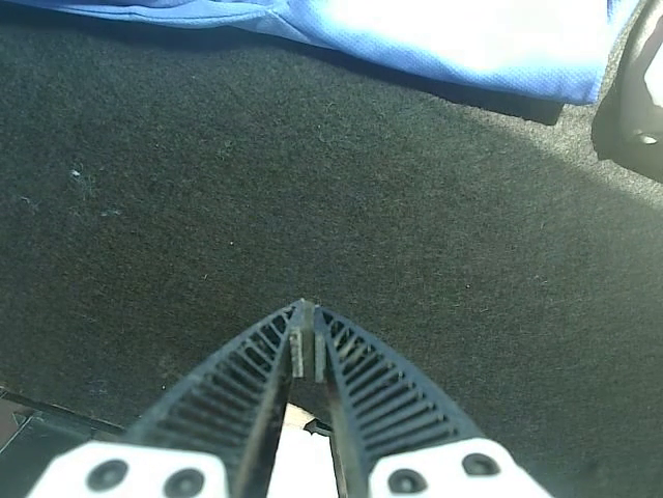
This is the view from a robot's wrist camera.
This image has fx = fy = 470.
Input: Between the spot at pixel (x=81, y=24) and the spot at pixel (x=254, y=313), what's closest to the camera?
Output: the spot at pixel (x=81, y=24)
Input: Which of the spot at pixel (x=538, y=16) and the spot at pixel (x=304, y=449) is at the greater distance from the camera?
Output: the spot at pixel (x=304, y=449)
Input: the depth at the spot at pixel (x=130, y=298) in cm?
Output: about 25.4 cm
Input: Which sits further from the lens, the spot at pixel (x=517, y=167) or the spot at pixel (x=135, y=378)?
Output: the spot at pixel (x=135, y=378)
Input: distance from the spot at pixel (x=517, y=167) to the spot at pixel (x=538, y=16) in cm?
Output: about 6.7 cm
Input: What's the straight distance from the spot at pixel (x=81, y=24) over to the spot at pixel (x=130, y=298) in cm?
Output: about 13.5 cm
